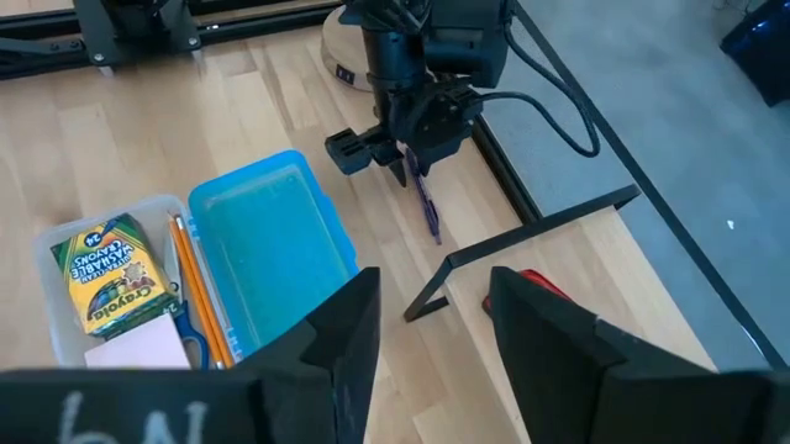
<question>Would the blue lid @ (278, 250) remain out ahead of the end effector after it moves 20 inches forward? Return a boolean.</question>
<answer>false</answer>
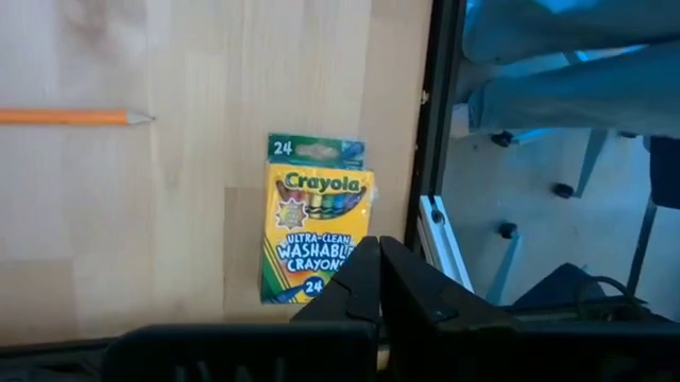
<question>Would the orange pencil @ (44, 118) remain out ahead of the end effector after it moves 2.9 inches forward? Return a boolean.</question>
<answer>true</answer>
